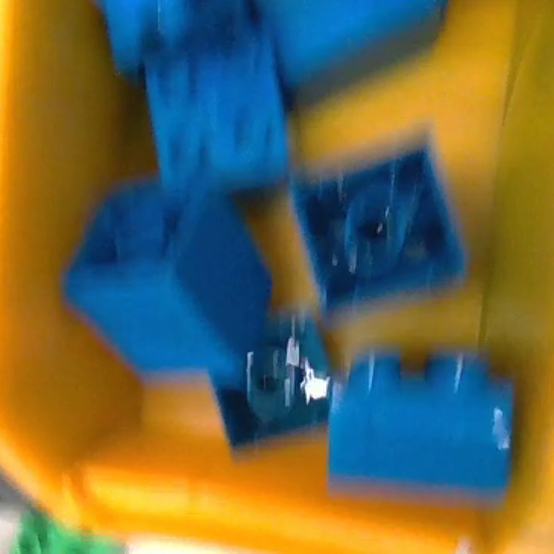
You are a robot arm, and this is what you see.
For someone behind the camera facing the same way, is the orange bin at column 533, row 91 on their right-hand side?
yes

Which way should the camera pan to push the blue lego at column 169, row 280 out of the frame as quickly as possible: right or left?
right

